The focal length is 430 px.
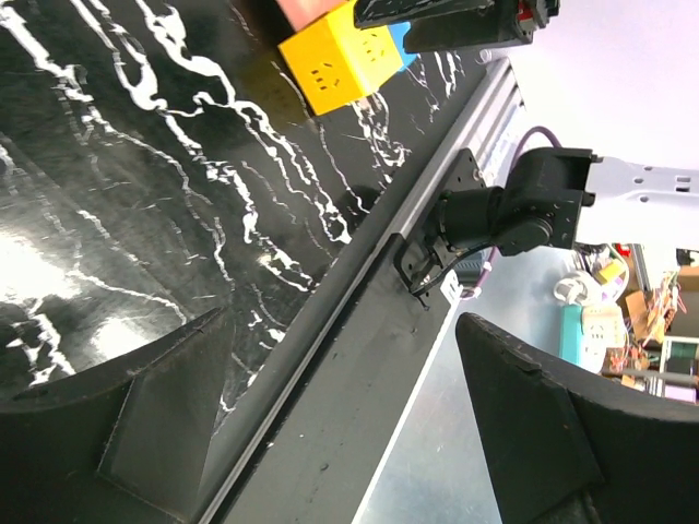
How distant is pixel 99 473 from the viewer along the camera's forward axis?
0.070 m

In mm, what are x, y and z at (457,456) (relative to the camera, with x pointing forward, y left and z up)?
(488, -122, -220)

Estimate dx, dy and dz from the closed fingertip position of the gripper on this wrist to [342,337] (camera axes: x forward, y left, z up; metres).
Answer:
(0.212, 0.005, -0.042)

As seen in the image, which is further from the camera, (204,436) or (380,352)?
(380,352)

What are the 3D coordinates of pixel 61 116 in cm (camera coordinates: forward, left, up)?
(21.9, 15.0, 7.8)

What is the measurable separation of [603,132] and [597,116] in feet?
0.094

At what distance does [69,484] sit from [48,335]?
0.609ft

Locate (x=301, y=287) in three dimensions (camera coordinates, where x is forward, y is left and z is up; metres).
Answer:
(0.333, 0.038, -0.017)

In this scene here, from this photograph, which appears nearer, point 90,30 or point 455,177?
point 90,30

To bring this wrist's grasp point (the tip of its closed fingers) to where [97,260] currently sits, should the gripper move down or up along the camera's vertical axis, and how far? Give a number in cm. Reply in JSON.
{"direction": "up", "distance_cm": 2.2}

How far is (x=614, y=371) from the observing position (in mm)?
3341

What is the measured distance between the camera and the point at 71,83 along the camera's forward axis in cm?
22.2

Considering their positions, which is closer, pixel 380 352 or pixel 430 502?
pixel 380 352

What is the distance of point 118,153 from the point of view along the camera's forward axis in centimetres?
23.8

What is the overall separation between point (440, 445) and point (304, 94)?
38.2 cm

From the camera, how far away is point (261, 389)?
30.8 cm

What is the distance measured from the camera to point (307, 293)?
1.103 feet

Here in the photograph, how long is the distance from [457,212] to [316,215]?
0.165m

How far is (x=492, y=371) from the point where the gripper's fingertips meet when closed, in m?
0.054

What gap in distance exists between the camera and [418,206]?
446 millimetres

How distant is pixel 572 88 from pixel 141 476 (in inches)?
27.83

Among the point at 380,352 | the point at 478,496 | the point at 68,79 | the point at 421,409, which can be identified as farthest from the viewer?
the point at 478,496

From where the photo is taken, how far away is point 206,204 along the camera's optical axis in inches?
10.88

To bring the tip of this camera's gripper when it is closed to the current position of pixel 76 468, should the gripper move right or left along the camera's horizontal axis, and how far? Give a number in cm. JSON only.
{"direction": "left", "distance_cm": 4.0}

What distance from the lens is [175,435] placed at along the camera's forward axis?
0.100 metres

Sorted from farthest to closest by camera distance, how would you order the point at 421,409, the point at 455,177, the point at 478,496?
the point at 478,496 > the point at 455,177 > the point at 421,409

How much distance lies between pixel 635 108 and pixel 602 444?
684 mm
